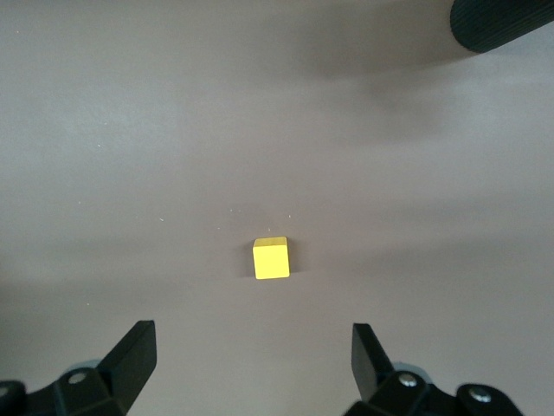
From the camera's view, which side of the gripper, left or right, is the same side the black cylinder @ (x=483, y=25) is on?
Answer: right
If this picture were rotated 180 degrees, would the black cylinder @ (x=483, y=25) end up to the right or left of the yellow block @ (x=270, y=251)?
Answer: left
